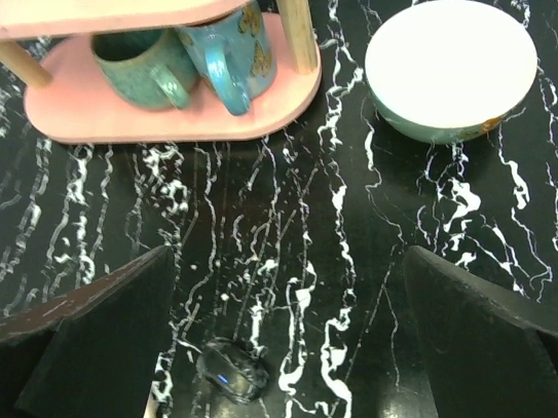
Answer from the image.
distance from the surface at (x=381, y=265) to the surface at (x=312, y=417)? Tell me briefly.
Somewhere around 15.0 cm.
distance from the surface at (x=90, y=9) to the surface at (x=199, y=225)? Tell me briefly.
Somewhere around 22.6 cm.
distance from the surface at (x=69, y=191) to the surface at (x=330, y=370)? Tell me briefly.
Somewhere around 37.5 cm.
